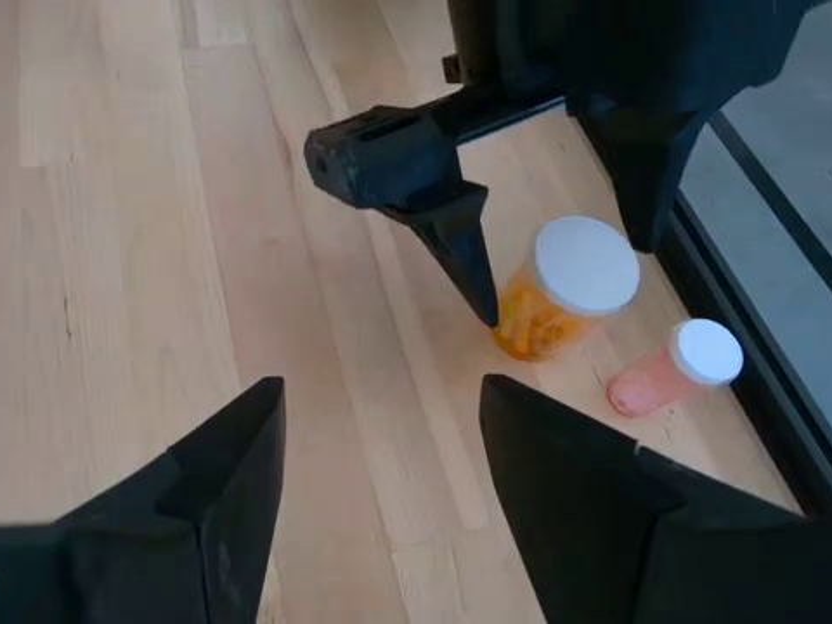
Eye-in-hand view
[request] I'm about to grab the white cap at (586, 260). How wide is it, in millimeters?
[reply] Looks like 43 mm.
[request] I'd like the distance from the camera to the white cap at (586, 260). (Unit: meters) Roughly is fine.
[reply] Looks like 0.23 m.
